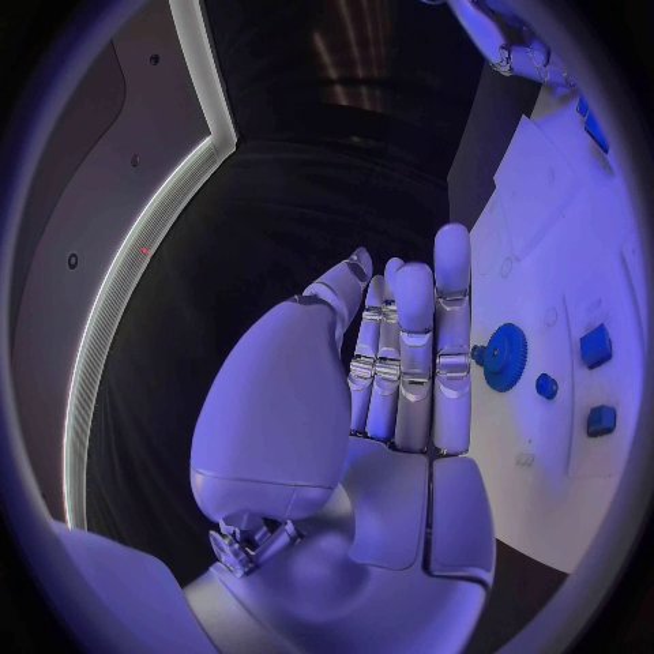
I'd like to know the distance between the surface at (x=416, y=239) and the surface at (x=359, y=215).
about 23.0 cm
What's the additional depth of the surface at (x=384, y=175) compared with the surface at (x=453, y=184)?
about 25.1 cm
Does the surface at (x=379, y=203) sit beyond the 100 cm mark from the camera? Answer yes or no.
no
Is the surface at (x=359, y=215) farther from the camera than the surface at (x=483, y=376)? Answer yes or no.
yes
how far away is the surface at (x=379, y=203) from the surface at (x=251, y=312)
about 60.4 cm
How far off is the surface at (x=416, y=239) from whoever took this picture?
about 61.5 cm
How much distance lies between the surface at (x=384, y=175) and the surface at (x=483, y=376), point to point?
about 81.5 cm
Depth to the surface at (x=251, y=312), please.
about 63.3 cm
